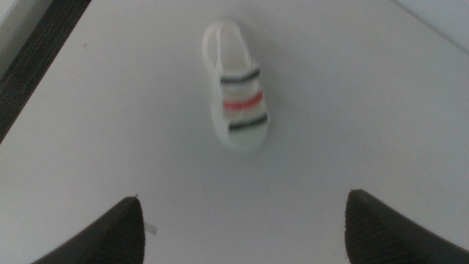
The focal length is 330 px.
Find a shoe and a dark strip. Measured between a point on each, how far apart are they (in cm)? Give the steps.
Shoe: at (236, 87), depth ~ 33.7 cm
Dark strip: at (37, 50), depth ~ 32.5 cm
Difference in the image plane ~ 19.7 cm
Depth difference = 33.7 - 32.5 = 1.2 cm
Total distance = sqrt(difference in the image plane**2 + depth difference**2) = sqrt(19.7**2 + 1.2**2) = 19.7 cm
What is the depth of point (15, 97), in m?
0.32
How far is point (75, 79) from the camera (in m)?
0.32
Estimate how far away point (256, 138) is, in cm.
34.8
